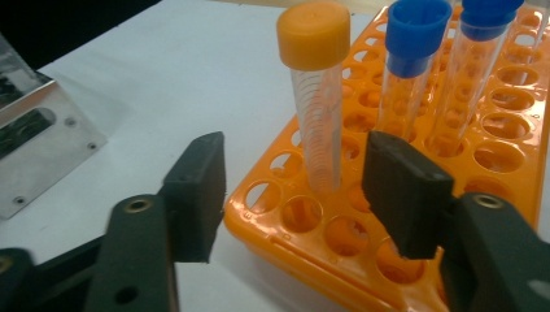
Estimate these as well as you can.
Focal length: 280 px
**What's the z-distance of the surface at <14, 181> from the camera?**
23.1 cm

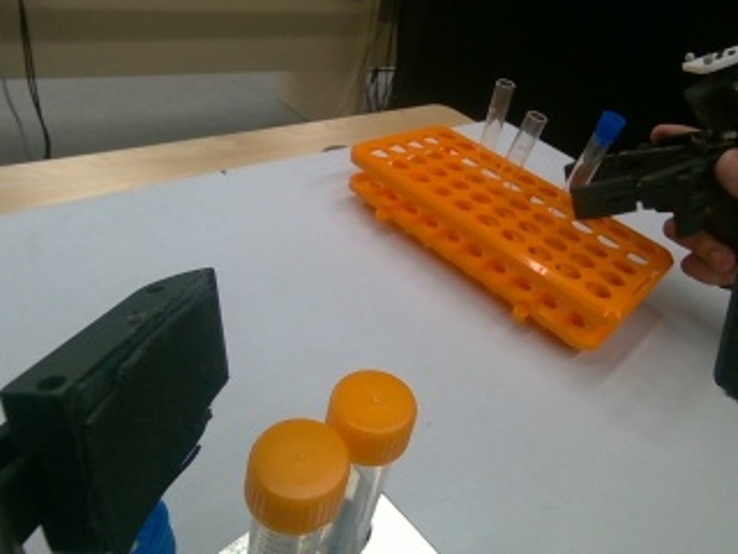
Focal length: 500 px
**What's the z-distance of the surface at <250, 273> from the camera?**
34.4 cm

